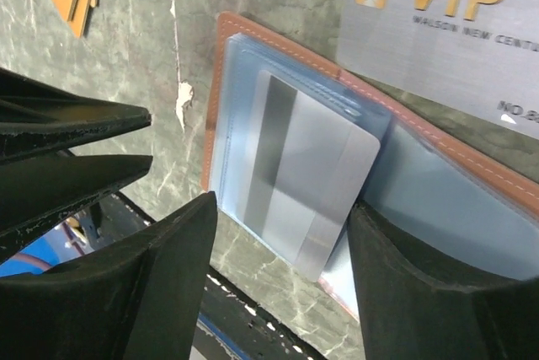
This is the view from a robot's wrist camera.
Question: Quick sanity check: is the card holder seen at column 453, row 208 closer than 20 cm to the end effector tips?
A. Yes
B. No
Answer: A. Yes

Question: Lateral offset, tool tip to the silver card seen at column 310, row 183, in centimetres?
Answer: 1.2 cm to the right

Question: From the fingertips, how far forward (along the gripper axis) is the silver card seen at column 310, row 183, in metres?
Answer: 0.006 m

